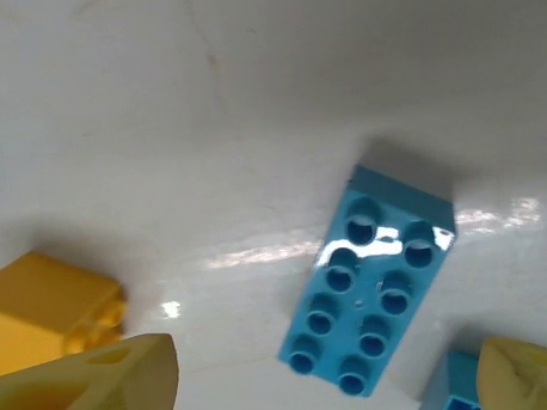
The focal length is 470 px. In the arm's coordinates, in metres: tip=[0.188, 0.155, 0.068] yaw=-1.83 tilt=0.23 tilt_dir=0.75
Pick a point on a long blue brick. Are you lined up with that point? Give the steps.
Long blue brick: pixel (369, 285)
Going straight down, the gripper lands at: (354, 271)
Error right in the image ≈ 0.005 m
Error up in the image ≈ -0.006 m
Image right, in the arm's axes = (cos(yaw), sin(yaw)) = (cos(-1.83), sin(-1.83)) = (-0.256, -0.967)
Image up, in the arm's axes = (-sin(yaw), cos(yaw)) = (0.967, -0.256)
Move = error right * image right + error up * image up = 0.005 * (-0.256, -0.967) + (-0.006) * (0.967, -0.256) = (-0.007, -0.003) m
New position = tip + move = (0.188, 0.155) + (-0.007, -0.003) = (0.181, 0.152) m
Length of the move = sqrt((-0.007)^2 + (-0.003)^2) = 0.008 m
Lined up (within 0.02 m)? 0.008 < 0.02, so yes
